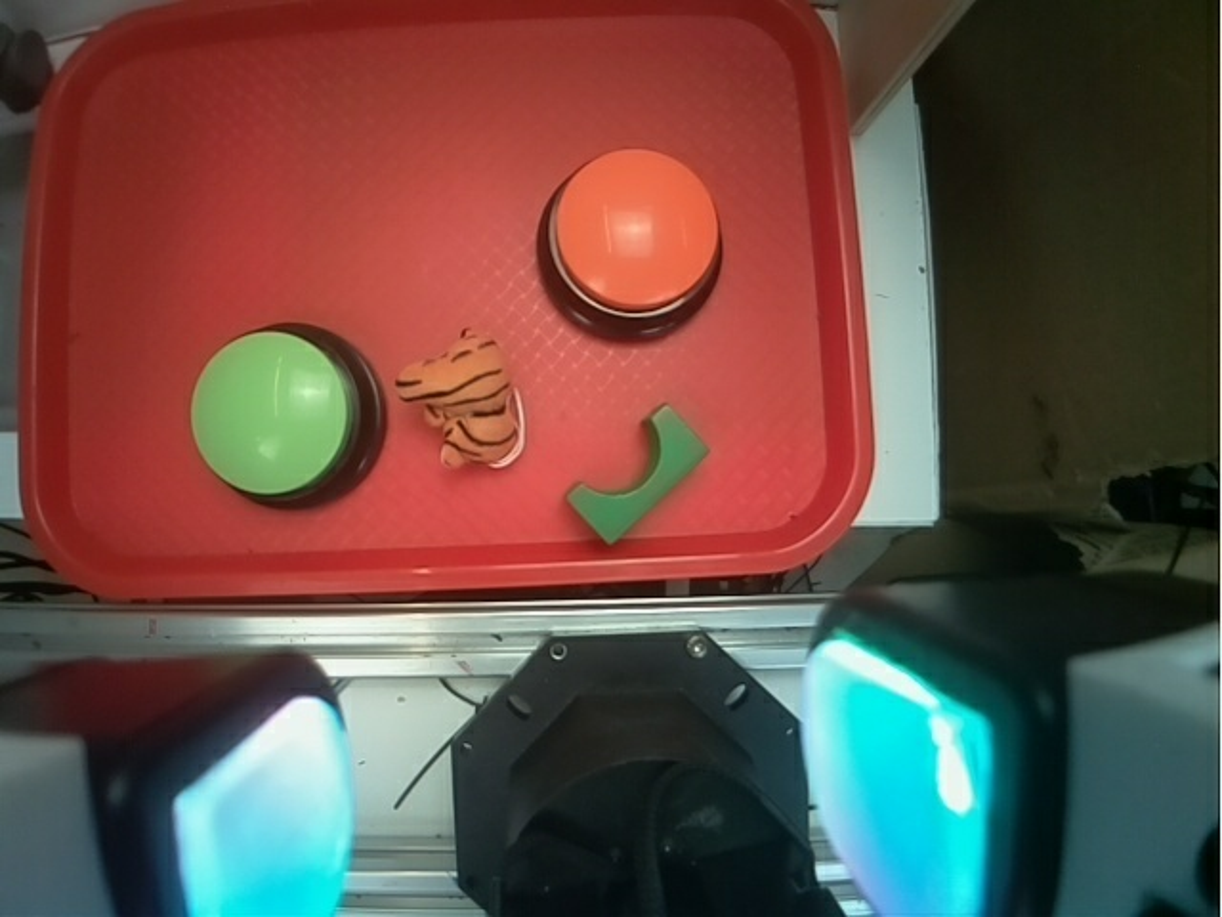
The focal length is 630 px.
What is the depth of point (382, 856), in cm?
29.1
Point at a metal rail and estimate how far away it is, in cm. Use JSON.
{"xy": [478, 627], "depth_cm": 29.3}
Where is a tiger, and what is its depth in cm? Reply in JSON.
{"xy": [461, 396], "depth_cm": 26.5}
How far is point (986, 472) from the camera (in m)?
0.31
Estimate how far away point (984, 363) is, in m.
0.30
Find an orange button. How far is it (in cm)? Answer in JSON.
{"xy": [634, 237], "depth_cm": 26.7}
